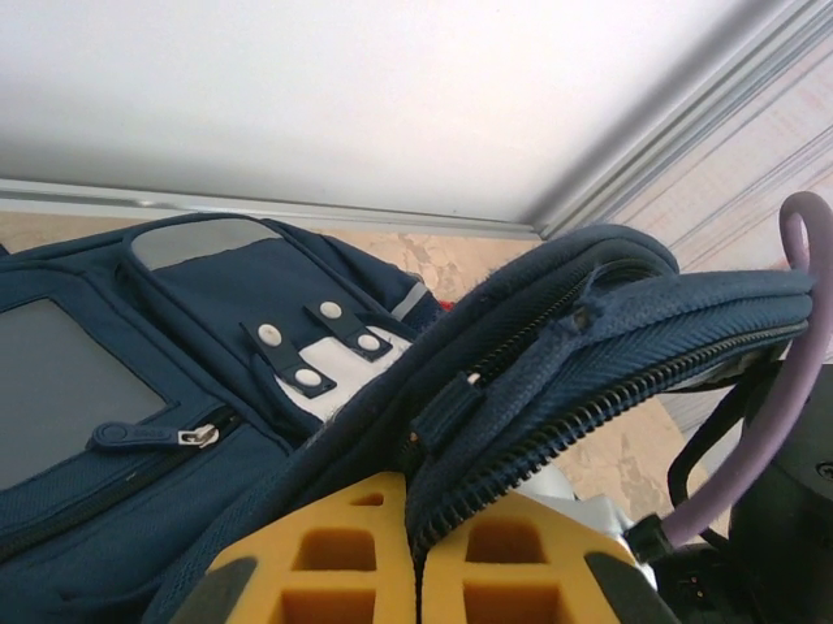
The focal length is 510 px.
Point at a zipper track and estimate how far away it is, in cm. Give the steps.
Pixel: (518, 462)
Edges: (412, 540), (741, 334)
Size in pixels = sqrt((741 - 412)^2 + (540 - 334)^2) = 388 px
True size: about 5.3 cm
Depth = focal length * true size / size in pixels = 510 * 5.3 / 388 = 7.0 cm
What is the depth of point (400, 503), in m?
0.077
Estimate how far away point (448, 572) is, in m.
0.060
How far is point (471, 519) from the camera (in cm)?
7.1
